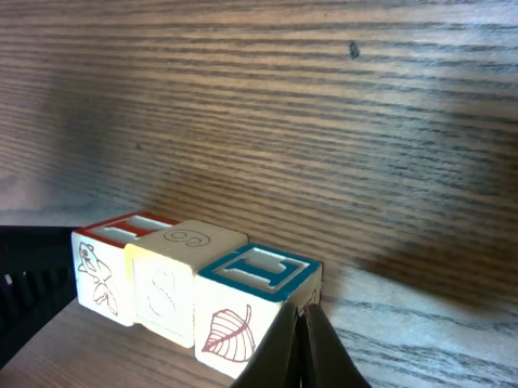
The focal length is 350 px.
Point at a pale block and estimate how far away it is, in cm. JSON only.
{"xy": [260, 277], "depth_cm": 10.4}
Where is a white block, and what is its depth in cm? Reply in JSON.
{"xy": [101, 238], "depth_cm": 12.5}
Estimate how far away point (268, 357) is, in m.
0.064
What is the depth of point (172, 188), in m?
0.143
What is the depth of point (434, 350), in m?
0.106
